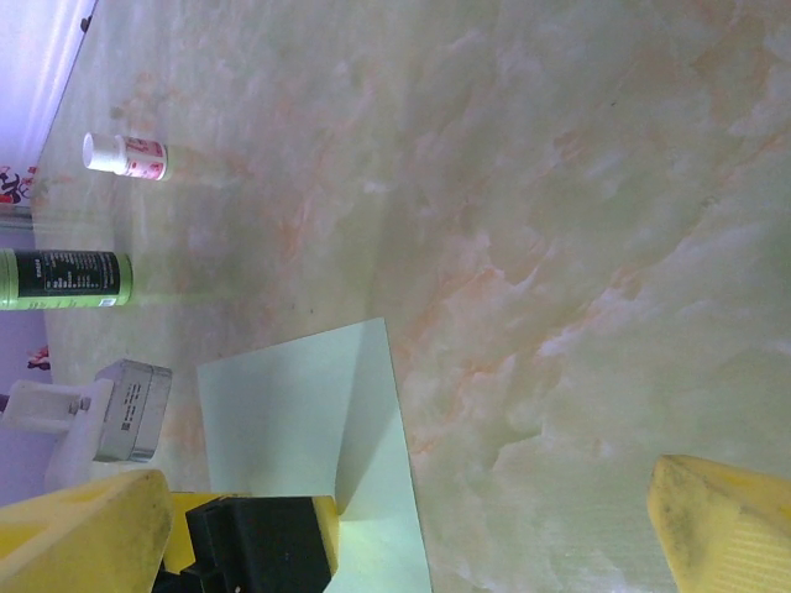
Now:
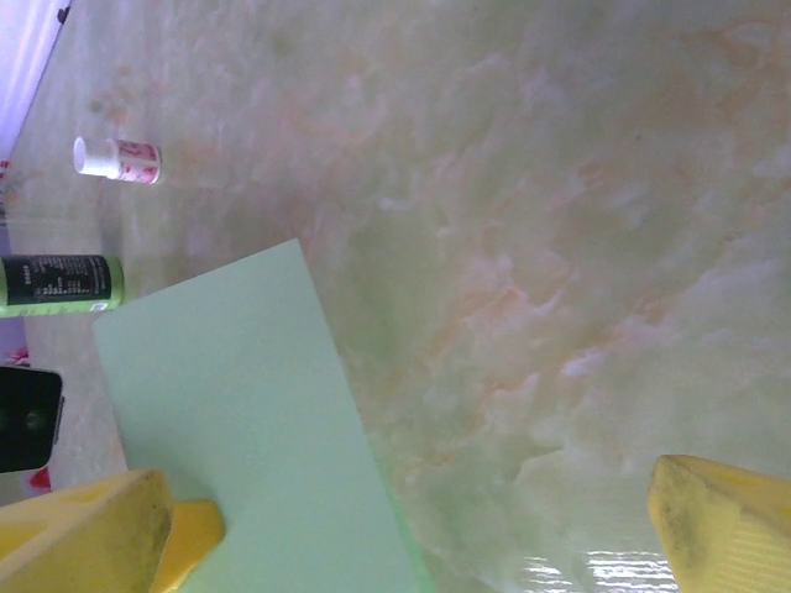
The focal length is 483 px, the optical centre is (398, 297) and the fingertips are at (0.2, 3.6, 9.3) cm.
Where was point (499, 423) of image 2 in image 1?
[477, 408]
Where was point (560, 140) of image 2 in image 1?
[536, 111]
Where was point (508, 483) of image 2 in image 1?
[486, 471]
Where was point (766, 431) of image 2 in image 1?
[746, 411]
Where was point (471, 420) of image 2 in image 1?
[450, 406]
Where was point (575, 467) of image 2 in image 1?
[552, 453]
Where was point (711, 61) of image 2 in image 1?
[685, 19]
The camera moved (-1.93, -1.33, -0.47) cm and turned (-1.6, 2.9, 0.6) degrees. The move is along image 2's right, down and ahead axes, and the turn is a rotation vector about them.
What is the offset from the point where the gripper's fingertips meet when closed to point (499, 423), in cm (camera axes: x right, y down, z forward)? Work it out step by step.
Match in image 1: (477, 408)
Lens distortion: small
With the camera's turn undone = (477, 408) rotated by (1.6, -2.9, -0.6) degrees = (453, 392)
Disparity in x = 453 - 499 = -46 px
Pixels from centre = 453 - 398 = 55 px
Depth = (focal length * move right - pixels from centre * move ahead) / disparity = (483 * (-1.93) - 55 * (-0.47)) / (-46) = (-932.19 - (-25.85)) / (-46) = -906.34 / (-46) = 19.7 cm
Right of the camera = (x - centre x) * depth / focal length = (499 - 398) * 19.7 / 483 = 4.1 cm
Down from the camera = (y - centre y) * depth / focal length = (423 - 297) * 19.7 / 483 = 5.1 cm
Offset = (right, down, depth) - fingertips = (4.1, 5.1, 19.7) - (0.2, 3.6, 9.3) = (3.9, 1.5, 10.4) cm
Would closing now pinch that exact spot? no
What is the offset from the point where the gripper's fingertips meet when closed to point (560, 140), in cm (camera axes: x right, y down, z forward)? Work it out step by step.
Match in image 1: (536, 111)
Lens distortion: small
With the camera's turn undone = (536, 111) rotated by (1.6, -2.9, -0.6) degrees = (509, 97)
Disparity in x = 509 - 560 = -51 px
Pixels from centre = 509 - 398 = 111 px
Depth = (focal length * move right - pixels from centre * move ahead) / disparity = (483 * (-1.93) - 111 * (-0.47)) / (-51) = (-932.19 - (-52.17)) / (-51) = -880.02 / (-51) = 17.3 cm
Right of the camera = (x - centre x) * depth / focal length = (560 - 398) * 17.3 / 483 = 5.8 cm
Down from the camera = (y - centre y) * depth / focal length = (140 - 297) * 17.3 / 483 = -5.6 cm
Offset = (right, down, depth) - fingertips = (5.8, -5.6, 17.3) - (0.2, 3.6, 9.3) = (5.6, -9.2, 8.0) cm
Would closing now pinch that exact spot? no
